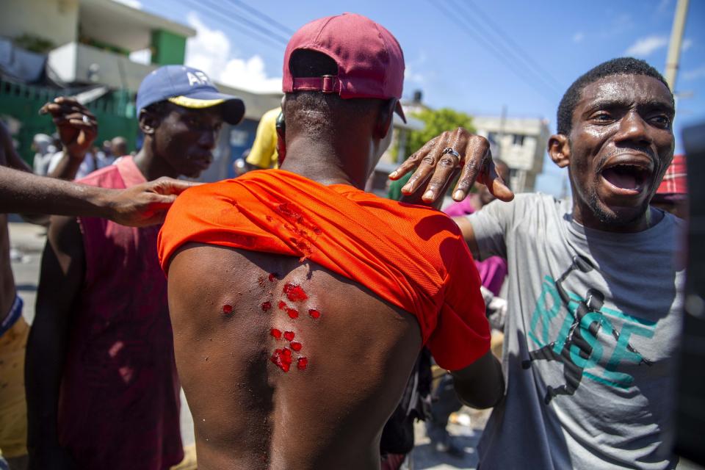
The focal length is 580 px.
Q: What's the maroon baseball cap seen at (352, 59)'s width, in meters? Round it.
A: Probably around 0.18 meters.
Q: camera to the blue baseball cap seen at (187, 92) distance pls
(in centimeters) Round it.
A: I'd say 142 centimeters.
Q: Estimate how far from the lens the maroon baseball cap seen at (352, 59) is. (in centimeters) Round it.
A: The maroon baseball cap seen at (352, 59) sits about 88 centimeters away.
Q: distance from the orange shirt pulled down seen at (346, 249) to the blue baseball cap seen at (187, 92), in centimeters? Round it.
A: Roughly 84 centimeters.
